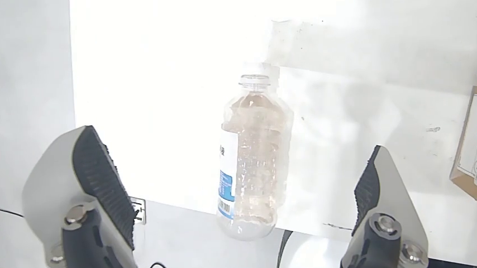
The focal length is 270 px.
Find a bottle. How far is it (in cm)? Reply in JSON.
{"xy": [255, 119], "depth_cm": 22.8}
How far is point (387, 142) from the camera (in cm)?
27.8
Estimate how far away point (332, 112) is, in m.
0.284
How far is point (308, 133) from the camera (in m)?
0.295
